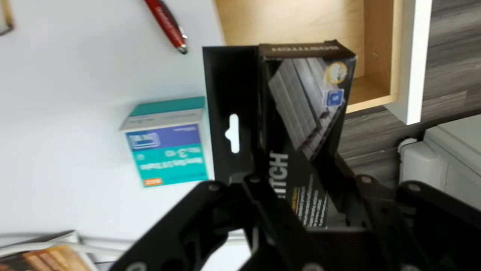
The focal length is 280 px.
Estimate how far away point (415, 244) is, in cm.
7.8
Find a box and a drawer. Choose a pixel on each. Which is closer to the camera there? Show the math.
Box: pixel (161, 127), depth: about 25.4 cm
Drawer: pixel (380, 27), depth: about 38.0 cm
Compare the depths: 25.4 < 38.0
Closer to the camera: box
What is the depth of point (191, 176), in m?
0.28
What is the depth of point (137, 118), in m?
0.27
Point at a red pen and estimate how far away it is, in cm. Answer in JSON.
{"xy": [173, 29], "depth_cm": 25.1}
